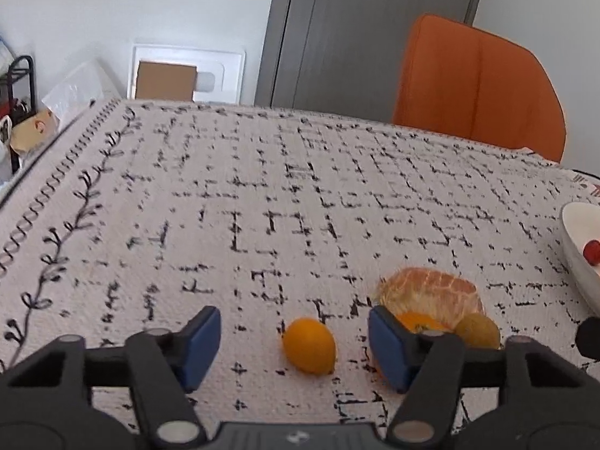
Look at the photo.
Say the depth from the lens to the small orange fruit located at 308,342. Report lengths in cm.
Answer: Roughly 17.3 centimetres from the viewpoint.
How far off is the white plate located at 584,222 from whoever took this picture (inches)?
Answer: Maybe 12.5 inches.
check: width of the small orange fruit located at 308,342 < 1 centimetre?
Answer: no
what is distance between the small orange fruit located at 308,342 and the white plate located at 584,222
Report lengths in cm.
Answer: My estimate is 31.1 centimetres.
